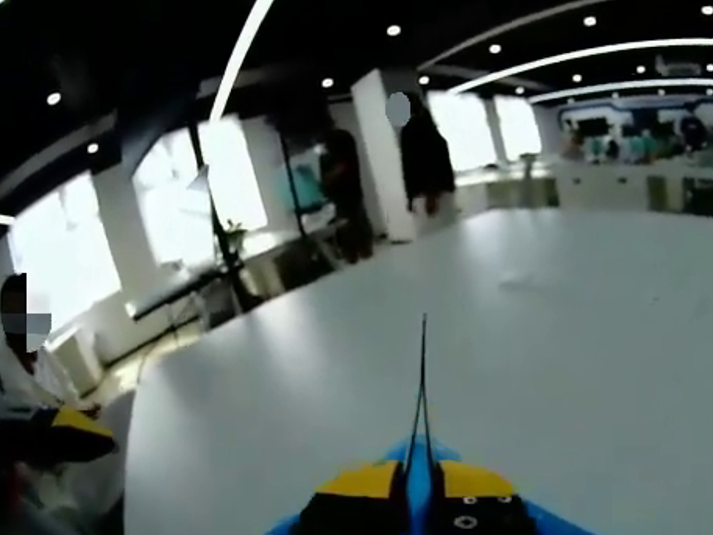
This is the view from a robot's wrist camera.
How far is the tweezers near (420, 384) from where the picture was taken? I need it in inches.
I'd say 11.5 in.
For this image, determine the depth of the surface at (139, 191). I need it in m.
Close to 3.392 m.
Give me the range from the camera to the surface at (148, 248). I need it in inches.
Looks like 138.1 in.
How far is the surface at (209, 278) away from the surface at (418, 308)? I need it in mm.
It comes to 537 mm.
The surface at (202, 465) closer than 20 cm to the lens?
No.
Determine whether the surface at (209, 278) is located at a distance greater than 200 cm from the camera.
No.
